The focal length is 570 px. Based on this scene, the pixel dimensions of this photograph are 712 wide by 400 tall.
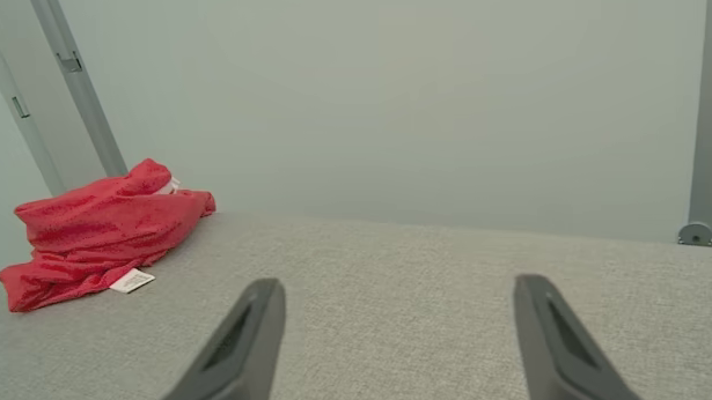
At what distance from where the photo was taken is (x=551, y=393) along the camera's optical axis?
8.2 cm

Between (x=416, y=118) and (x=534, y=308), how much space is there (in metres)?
0.68

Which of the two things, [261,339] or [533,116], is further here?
[533,116]

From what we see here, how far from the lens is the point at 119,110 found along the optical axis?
3.409 ft

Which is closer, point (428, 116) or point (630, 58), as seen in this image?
point (630, 58)

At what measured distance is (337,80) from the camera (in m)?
0.79

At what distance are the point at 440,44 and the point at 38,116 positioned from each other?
2.303 feet

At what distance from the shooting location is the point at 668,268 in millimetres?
360

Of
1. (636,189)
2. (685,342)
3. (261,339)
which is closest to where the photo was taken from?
(261,339)

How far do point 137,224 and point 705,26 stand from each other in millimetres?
564

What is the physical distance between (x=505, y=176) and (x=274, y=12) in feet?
1.24

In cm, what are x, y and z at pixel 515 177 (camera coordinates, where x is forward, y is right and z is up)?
(72.2, 20.3, 2.8)

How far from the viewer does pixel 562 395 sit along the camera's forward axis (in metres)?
0.08

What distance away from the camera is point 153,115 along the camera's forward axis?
1.00 m

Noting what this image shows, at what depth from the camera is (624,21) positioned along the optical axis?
0.59 m

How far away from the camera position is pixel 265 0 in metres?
0.79

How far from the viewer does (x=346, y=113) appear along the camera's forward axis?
80.7 centimetres

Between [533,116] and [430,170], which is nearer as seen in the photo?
[533,116]

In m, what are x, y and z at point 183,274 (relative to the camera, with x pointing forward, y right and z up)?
(0.467, -0.140, -0.061)

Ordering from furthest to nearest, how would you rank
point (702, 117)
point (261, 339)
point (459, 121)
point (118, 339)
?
1. point (459, 121)
2. point (702, 117)
3. point (118, 339)
4. point (261, 339)

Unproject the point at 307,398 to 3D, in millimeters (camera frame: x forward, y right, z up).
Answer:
(300, -26, -107)

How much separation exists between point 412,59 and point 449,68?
49 millimetres

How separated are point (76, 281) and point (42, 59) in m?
0.66
